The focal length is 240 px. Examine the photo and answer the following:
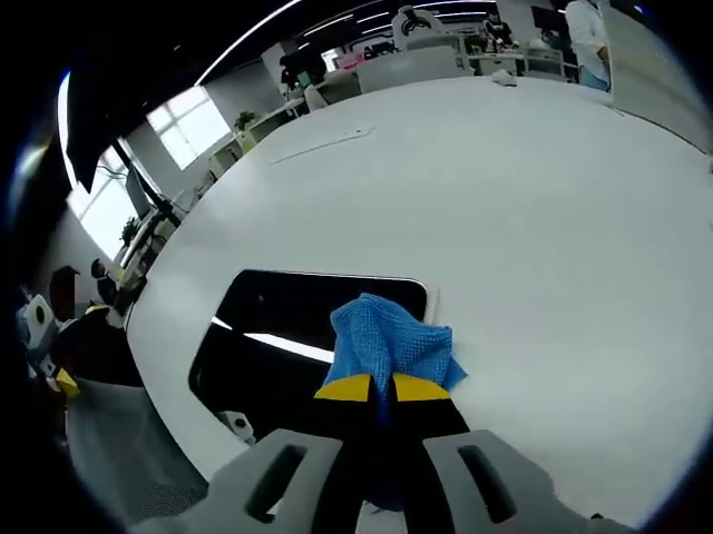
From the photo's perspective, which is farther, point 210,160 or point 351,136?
point 210,160

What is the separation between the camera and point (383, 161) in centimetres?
30.6

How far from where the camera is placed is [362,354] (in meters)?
0.113

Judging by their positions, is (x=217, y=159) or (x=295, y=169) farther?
(x=217, y=159)

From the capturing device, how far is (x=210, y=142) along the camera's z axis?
354.2cm

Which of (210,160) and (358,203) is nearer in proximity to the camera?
(358,203)

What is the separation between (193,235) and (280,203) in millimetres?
335

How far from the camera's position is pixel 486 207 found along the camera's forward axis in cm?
19.1

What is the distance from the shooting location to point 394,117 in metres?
0.437

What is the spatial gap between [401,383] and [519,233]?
0.501 ft

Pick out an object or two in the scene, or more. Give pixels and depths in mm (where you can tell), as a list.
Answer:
- white round table (534, 211): 169 mm
- flat dark rectangular mirror (284, 333)
- bunched blue woven cleaning cloth (390, 339): 119 mm

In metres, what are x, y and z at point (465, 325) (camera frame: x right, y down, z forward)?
(0.062, 0.035, 0.139)

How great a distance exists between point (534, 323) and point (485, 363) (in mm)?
42

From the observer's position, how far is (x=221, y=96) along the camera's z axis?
333.5 centimetres

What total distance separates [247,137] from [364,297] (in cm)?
398.8

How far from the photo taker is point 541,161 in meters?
0.203

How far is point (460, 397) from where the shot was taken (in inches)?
4.45

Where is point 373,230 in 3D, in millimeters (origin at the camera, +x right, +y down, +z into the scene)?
(5, -39, 222)
